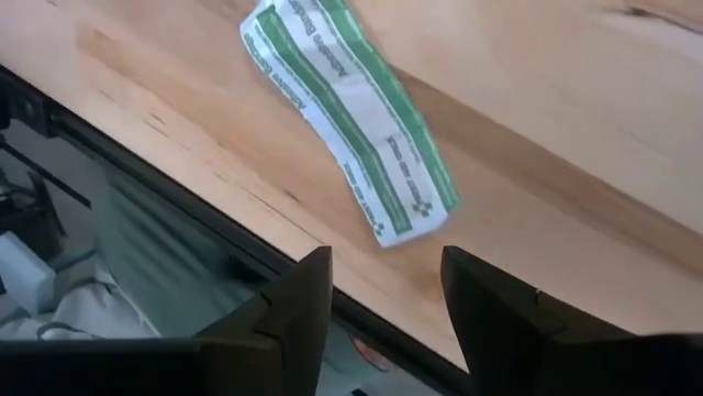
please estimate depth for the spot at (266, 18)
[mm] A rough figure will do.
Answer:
Depth: 112 mm.
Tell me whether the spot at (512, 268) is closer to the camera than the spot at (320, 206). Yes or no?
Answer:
yes
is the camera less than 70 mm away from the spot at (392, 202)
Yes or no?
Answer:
no
